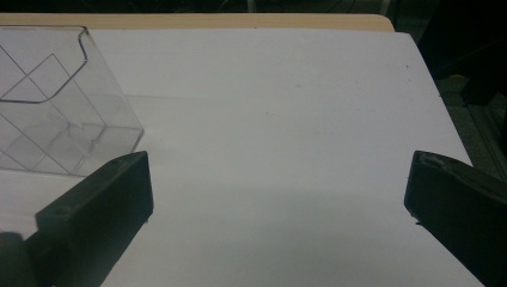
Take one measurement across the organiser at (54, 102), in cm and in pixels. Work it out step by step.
True size ≈ 11.7 cm
Edges: (71, 28), (71, 173)
Apparent size = 173 − 28 = 145 px
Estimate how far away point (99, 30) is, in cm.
39.9
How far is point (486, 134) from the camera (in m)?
0.971
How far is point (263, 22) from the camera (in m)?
0.418
